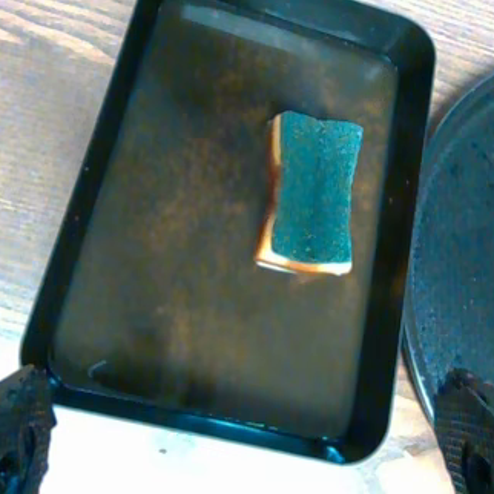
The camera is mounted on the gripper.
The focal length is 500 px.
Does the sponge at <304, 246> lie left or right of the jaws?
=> Right
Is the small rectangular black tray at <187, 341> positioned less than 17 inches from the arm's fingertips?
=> Yes
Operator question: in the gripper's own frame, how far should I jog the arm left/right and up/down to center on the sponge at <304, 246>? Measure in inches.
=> 1.4 inches right, 2.6 inches down
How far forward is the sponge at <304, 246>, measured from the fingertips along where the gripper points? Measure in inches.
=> 7.0 inches
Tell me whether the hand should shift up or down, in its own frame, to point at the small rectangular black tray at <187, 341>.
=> Down
